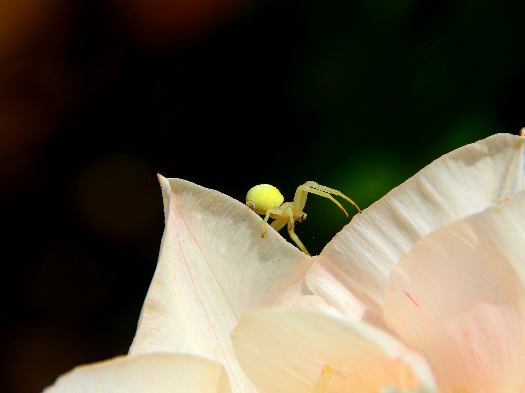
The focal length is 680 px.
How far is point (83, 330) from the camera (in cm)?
7.9
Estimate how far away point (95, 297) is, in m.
0.079
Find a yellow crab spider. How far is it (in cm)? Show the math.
Pixel: (287, 209)
Endpoints: (246, 204), (356, 203)
Span in the image = √((356 - 246)² + (204 - 203)²) = 110 px
Actual span ≈ 1.4 cm
Distance = focal length × actual span / span in the image = 680 × 1.4 / 110 = 8.7 cm
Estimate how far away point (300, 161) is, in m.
0.073
